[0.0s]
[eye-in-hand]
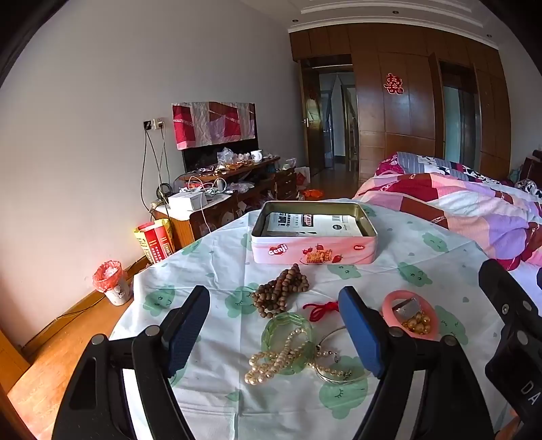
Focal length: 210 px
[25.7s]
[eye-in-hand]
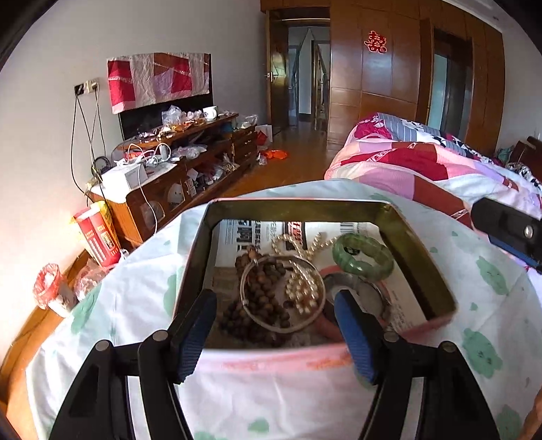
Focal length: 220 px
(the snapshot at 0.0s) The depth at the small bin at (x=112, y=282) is ninety-three centimetres.
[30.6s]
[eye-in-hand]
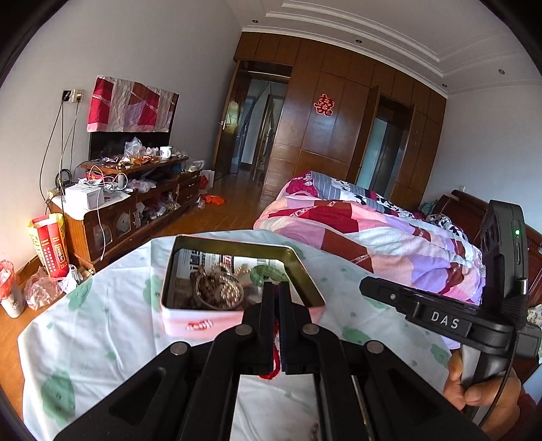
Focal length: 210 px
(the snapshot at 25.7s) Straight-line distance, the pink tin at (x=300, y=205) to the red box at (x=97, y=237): one hundred fifteen centimetres.
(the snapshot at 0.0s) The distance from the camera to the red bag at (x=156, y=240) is one hundred twenty-one centimetres.
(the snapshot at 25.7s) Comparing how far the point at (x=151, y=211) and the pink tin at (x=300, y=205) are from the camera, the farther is the point at (x=151, y=211).
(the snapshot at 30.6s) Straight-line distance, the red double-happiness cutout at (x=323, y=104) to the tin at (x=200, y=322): three hundred twenty centimetres.
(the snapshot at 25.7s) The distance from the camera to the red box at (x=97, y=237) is eighty-seven centimetres.
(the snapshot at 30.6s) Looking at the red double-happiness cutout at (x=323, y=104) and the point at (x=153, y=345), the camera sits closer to the point at (x=153, y=345).
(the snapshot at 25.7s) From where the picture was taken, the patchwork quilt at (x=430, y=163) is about fifty-eight centimetres away.
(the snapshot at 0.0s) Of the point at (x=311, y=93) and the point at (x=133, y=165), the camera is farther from the point at (x=311, y=93).
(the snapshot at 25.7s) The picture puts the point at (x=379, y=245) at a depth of twenty centimetres.
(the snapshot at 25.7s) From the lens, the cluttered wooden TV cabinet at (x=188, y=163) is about one hundred twenty centimetres away.
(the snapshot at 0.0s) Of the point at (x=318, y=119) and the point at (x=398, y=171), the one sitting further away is the point at (x=318, y=119).
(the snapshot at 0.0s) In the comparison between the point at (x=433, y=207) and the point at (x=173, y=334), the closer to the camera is the point at (x=173, y=334).
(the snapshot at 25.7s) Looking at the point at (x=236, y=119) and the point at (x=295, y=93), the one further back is the point at (x=295, y=93).
